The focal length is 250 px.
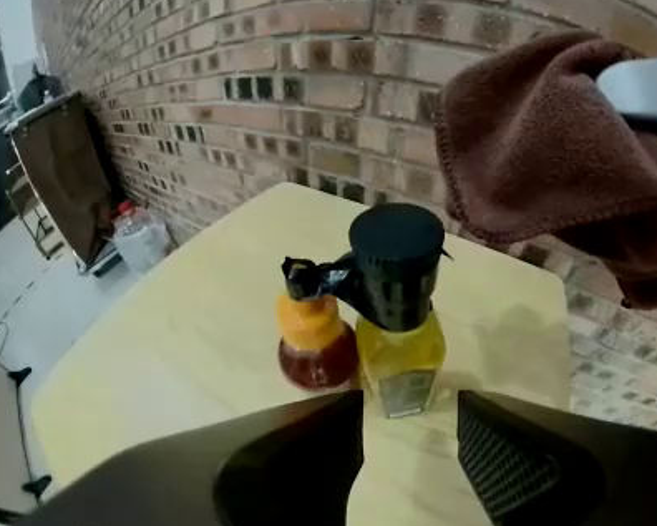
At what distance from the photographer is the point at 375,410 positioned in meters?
0.215

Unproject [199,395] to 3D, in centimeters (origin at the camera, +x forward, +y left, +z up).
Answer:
(24.6, 14.1, -13.4)

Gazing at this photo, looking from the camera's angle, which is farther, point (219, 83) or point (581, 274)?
point (219, 83)

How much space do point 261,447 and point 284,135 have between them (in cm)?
54.4

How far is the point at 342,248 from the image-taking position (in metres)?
0.393

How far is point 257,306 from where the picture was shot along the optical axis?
32.4 centimetres

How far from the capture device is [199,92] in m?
0.569

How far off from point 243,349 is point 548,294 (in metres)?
0.431

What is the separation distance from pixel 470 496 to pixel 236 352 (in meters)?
0.276

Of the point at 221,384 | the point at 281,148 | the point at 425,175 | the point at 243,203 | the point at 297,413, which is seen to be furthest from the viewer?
the point at 243,203

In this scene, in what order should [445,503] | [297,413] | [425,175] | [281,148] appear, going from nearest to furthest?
1. [297,413]
2. [445,503]
3. [425,175]
4. [281,148]

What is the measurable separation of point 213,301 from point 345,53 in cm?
40.2

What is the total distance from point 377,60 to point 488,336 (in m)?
0.414

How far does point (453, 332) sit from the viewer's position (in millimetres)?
264

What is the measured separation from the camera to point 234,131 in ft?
1.903

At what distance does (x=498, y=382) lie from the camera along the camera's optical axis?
210mm

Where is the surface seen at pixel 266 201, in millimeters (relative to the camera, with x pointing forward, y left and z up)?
(511, 126, 121)

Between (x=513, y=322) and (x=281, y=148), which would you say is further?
(x=281, y=148)

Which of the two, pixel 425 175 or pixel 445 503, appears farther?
pixel 425 175

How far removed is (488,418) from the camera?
0.058 meters

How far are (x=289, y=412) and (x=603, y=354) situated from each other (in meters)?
0.667

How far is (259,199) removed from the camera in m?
0.519

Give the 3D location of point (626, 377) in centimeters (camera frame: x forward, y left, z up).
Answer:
(29.2, -69.7, -28.6)
